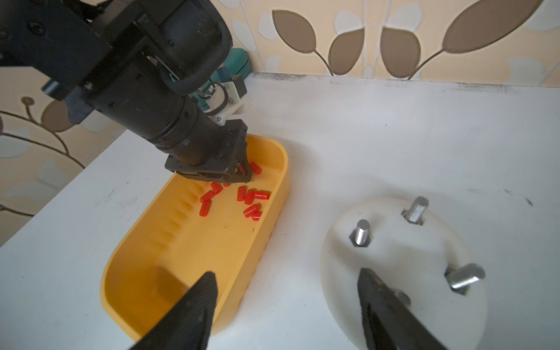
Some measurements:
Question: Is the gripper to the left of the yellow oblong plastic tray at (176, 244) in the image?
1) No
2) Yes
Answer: 1

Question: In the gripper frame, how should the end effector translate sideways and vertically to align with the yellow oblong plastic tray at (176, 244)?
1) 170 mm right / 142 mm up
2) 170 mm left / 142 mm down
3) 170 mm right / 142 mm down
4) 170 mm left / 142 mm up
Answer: 2

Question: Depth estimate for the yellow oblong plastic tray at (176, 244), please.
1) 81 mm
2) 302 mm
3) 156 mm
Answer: 2

